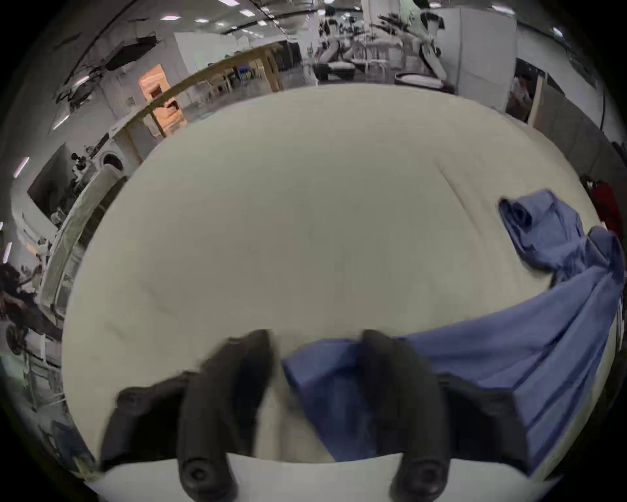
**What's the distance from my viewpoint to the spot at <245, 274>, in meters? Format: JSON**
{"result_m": 0.151}

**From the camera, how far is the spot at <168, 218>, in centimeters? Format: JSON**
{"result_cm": 21.4}

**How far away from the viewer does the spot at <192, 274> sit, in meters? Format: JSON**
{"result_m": 0.160}

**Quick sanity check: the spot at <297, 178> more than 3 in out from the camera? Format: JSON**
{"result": true}

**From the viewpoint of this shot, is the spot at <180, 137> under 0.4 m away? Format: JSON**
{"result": false}

